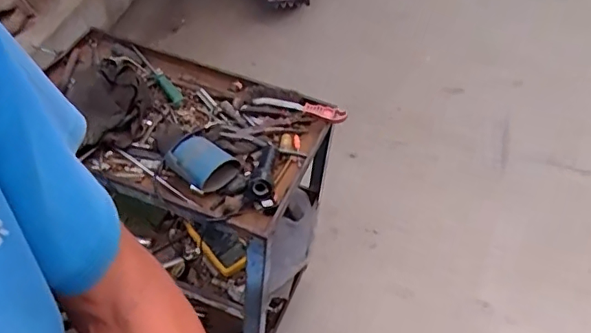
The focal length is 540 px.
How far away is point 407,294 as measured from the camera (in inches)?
70.29

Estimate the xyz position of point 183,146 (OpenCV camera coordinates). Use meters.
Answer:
(-0.214, -0.039, 1.033)

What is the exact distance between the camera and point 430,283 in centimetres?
179.8

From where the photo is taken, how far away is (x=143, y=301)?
1.288ft

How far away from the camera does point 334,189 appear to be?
1.994m

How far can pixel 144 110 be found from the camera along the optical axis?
112.5 centimetres

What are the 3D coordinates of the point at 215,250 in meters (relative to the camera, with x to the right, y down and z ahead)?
(-0.189, 0.197, 1.275)

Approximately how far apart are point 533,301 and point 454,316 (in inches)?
18.36

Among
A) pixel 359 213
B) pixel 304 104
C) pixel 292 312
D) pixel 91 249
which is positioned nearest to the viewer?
pixel 91 249

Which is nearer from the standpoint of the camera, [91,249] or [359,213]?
[91,249]

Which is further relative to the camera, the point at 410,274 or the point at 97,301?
the point at 410,274

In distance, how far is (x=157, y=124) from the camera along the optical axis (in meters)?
1.127

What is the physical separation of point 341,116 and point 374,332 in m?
0.837

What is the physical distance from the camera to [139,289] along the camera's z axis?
1.297ft

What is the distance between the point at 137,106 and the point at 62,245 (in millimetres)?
825

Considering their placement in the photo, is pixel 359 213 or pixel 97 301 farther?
pixel 359 213

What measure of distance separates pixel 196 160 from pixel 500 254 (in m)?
1.216

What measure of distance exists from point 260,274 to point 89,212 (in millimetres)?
719

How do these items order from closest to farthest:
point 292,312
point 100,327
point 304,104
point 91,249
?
point 91,249, point 100,327, point 304,104, point 292,312

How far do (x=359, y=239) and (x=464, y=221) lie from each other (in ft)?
1.208

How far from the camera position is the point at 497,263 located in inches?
71.14

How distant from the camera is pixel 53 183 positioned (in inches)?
12.55

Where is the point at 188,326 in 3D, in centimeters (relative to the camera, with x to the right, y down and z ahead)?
(-7.9, 11.8, 39.8)
